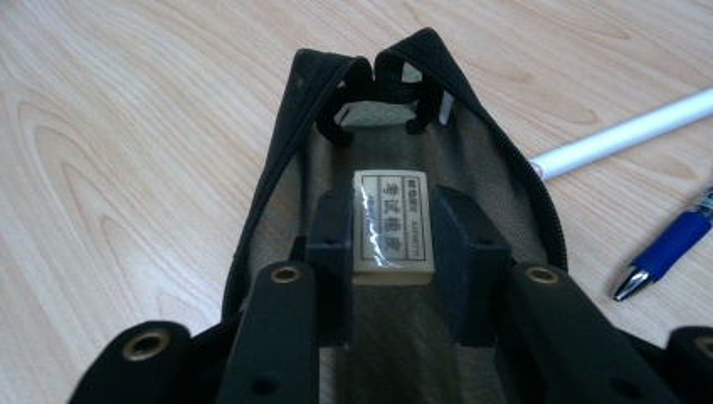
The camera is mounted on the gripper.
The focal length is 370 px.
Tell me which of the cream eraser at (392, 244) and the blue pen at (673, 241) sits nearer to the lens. cream eraser
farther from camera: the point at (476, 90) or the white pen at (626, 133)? point at (476, 90)
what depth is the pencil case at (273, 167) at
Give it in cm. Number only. 11.7
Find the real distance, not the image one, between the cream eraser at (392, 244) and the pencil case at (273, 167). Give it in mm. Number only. 46
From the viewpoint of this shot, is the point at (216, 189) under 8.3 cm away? no
